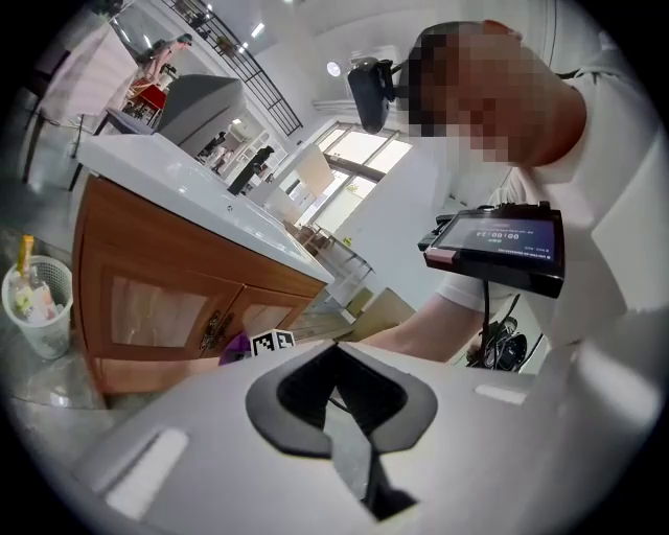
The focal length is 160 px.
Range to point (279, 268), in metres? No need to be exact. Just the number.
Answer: 0.3
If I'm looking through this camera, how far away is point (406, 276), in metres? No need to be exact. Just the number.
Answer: 2.5
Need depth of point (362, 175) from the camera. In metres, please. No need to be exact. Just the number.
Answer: 3.8
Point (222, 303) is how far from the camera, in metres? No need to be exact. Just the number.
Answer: 0.3
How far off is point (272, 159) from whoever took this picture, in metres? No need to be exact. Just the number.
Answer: 4.1
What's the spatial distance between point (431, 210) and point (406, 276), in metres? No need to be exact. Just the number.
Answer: 1.4
